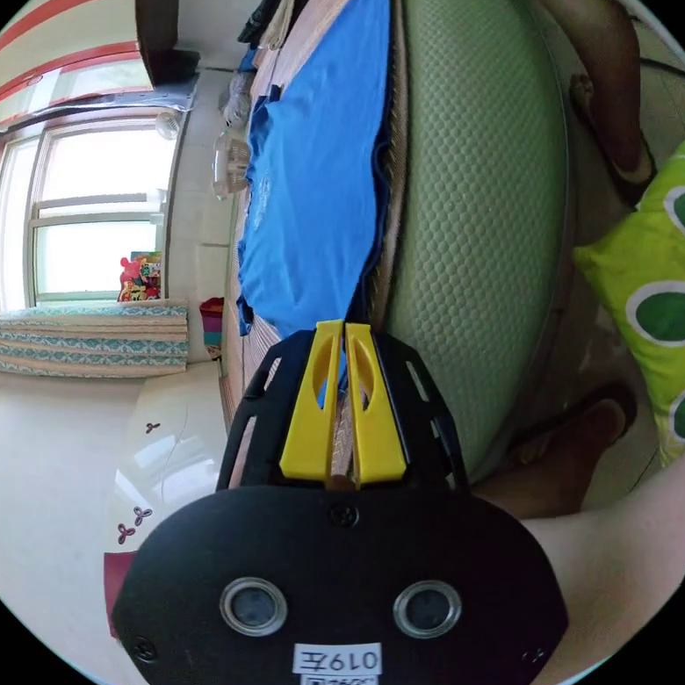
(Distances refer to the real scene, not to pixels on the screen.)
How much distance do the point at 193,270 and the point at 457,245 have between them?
236.6cm

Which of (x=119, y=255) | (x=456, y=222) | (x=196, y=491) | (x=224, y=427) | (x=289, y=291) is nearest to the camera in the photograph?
(x=456, y=222)

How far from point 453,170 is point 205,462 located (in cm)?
156.7

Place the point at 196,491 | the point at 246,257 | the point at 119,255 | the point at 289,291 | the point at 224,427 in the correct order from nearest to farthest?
the point at 289,291
the point at 246,257
the point at 196,491
the point at 224,427
the point at 119,255

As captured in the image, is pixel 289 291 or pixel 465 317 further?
pixel 289 291

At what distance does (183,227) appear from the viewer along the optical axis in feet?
5.849

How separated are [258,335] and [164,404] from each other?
155.4 centimetres

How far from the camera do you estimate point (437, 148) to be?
0.166 meters

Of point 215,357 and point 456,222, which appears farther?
point 215,357

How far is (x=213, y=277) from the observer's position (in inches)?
80.96

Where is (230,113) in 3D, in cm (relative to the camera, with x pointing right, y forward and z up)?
(-92.6, 136.7, 188.2)

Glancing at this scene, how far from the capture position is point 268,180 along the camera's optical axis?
1.750 feet

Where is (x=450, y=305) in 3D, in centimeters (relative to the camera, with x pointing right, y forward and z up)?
(9.2, 19.7, 3.1)

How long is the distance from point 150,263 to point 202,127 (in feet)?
4.515

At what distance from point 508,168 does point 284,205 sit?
385 millimetres

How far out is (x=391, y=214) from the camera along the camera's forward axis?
0.679ft

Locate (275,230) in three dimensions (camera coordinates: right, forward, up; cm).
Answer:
(-14.0, 47.1, 23.2)

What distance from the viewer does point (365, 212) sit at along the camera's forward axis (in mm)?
223

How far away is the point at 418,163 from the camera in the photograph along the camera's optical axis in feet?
0.587

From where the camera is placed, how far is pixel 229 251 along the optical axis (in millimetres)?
1946

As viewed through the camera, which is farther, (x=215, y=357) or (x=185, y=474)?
(x=215, y=357)

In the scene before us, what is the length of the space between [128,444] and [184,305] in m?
1.296

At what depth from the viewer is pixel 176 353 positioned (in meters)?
2.005
